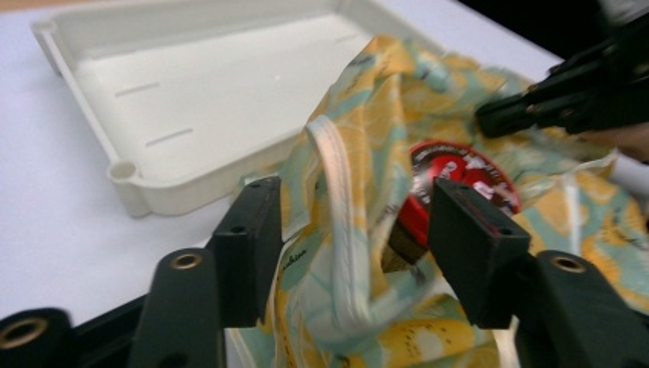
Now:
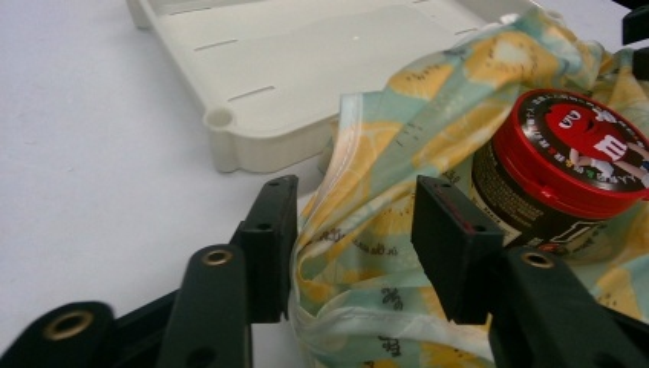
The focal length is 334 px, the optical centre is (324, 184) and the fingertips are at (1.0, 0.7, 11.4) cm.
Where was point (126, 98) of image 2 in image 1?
[39, 147]
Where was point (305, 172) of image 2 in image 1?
[218, 211]
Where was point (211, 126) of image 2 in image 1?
[114, 178]
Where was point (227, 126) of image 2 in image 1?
[130, 177]
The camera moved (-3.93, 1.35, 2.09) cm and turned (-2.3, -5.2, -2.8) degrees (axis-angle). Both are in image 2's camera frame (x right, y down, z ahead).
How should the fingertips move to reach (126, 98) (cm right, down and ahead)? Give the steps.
In image 1: (39, 147)
Lens distortion: small
Corrected for the turn = (39, 147) rotated by (2.3, 5.2, 2.8) degrees = (89, 124)
Parallax in x = 89 - 126 = -37 px
Pixels from centre = 89 - 324 = -235 px
Depth = (focal length * move right - pixels from centre * move ahead) / parallax = (334 * (-3.93) - (-235) * 2.09) / (-37) = (-1312.62 - (-491.15)) / (-37) = -821.47 / (-37) = 22.2 cm
Right of the camera ≈ -13.4 cm
Down from the camera ≈ -5.7 cm
From the fingertips = (right, down, depth) - fingertips = (-13.4, -5.7, 22.2) - (1.0, 0.7, 11.4) = (-14.4, -6.4, 10.8) cm
Between the fingers? no
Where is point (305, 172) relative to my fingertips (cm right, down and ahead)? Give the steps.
In image 1: (218, 211)
Lens distortion: small
Corrected for the turn = (218, 211) rotated by (2.3, 5.2, 2.8) degrees = (250, 193)
Parallax in x = 250 - 305 = -55 px
Pixels from centre = 250 - 324 = -74 px
Depth = (focal length * move right - pixels from centre * move ahead) / parallax = (334 * (-3.93) - (-74) * 2.09) / (-55) = (-1312.62 - (-154.66)) / (-55) = -1157.96 / (-55) = 21.1 cm
Right of the camera = (x - centre x) * depth / focal length = (305 - 324) * 21.1 / 334 = -1.2 cm
Down from the camera = (y - centre y) * depth / focal length = (172 - 184) * 21.1 / 334 = -0.8 cm
From the fingertips = (right, down, depth) - fingertips = (-1.2, -0.8, 21.1) - (1.0, 0.7, 11.4) = (-2.2, -1.5, 9.7) cm
Between the fingers? no
